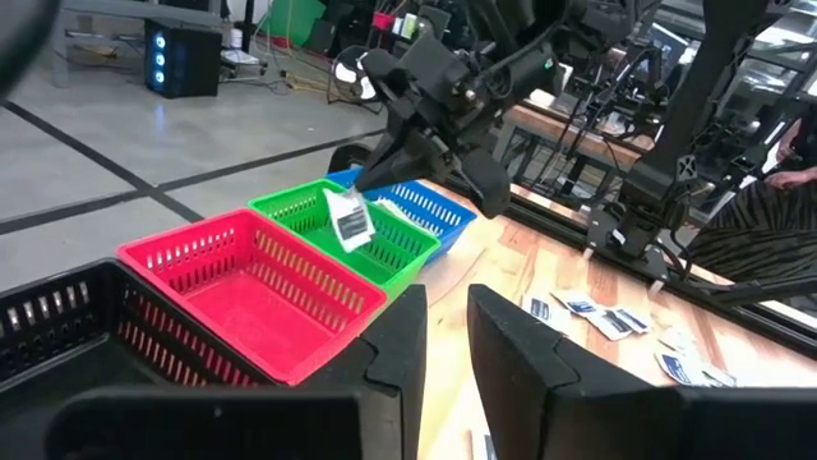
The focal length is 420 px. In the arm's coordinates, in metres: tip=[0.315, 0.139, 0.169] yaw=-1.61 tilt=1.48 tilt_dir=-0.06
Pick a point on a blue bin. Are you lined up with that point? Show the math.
Blue bin: pixel (435, 212)
Where the gripper would land if lowered vertically: below the image
Gap right in the image ≈ 0.051 m
Gap up in the image ≈ 0.393 m
Image right, in the arm's axes = (cos(yaw), sin(yaw)) = (cos(-1.61), sin(-1.61)) = (-0.039, -0.999)
Image up, in the arm's axes = (-sin(yaw), cos(yaw)) = (0.999, -0.039)
Move = gap right * image right + gap up * image up = 0.051 * (-0.039, -0.999) + 0.393 * (0.999, -0.039) = (0.391, -0.066) m
New position = tip + move = (0.315, 0.139) + (0.391, -0.066) = (0.706, 0.073) m
Length of the move = sqrt(0.391^2 + (-0.066)^2) = 0.397 m
Lined up (within 0.02 m)? 0.397 >= 0.02, so no
